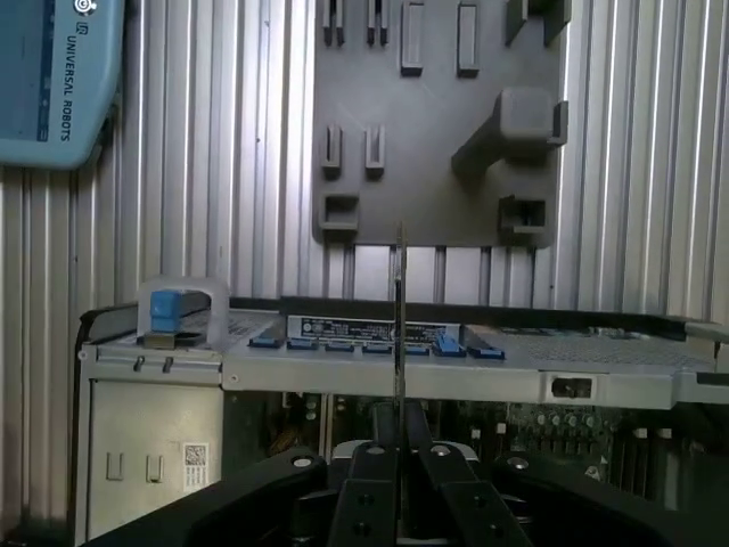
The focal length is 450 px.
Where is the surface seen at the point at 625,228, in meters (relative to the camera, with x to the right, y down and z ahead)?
(0.231, -0.044, 0.391)

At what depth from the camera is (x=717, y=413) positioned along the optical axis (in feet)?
1.066

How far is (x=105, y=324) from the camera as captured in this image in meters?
0.231

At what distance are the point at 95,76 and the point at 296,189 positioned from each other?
0.174 meters

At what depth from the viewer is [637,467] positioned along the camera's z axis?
375mm

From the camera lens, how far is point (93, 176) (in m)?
0.383

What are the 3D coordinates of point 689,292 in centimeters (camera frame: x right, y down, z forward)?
(28.8, 1.2, 39.2)

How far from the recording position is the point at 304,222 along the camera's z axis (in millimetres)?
388

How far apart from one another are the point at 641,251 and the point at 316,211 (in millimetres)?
288

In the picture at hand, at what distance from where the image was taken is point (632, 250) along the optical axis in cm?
39.1

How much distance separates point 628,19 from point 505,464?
1.432ft

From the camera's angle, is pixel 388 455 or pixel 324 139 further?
pixel 324 139

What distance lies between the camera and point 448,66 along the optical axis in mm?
373

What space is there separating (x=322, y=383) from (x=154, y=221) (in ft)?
0.827

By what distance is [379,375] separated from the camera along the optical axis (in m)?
0.218

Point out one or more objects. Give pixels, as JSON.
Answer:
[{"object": "stick", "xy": [399, 319]}]

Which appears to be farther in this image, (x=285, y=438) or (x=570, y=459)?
(x=570, y=459)

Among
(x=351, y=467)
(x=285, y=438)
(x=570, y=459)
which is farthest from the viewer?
(x=570, y=459)
